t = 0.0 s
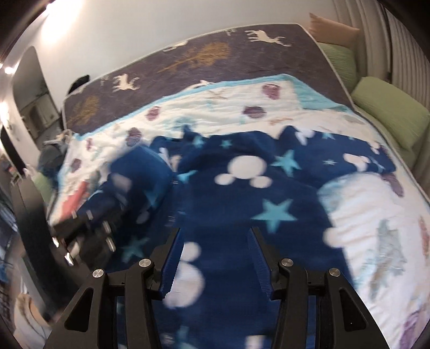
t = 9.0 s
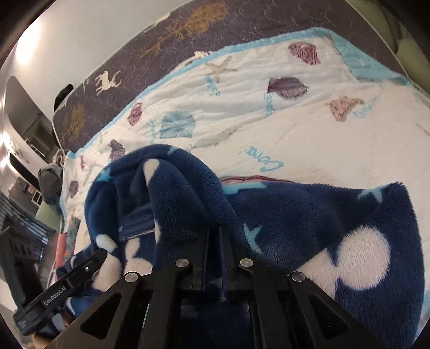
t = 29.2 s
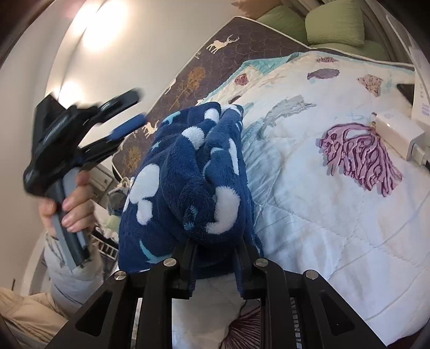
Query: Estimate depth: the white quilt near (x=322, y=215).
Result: 4 inches.
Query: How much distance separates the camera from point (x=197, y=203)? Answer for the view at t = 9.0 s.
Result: 5 inches.
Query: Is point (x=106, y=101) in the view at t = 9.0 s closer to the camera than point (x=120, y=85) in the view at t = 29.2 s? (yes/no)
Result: Yes.
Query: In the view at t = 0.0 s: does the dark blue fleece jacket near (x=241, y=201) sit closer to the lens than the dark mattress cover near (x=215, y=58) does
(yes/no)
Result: Yes.
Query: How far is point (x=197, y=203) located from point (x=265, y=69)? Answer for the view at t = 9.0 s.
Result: 15 inches.
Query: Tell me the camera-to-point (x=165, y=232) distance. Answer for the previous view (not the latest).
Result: 4 inches.
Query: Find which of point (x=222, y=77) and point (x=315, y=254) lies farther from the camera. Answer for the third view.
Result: Point (x=222, y=77).
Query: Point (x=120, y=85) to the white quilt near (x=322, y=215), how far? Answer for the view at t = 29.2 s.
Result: 74 inches.
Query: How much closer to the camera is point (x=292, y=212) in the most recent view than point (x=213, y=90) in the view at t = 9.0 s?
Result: 9 inches.
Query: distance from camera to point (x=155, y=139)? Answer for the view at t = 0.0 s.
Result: 16 inches.
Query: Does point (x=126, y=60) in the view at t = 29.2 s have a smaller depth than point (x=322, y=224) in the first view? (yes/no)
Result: No.
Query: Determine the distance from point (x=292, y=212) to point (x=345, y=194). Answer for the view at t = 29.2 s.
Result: 2 inches.
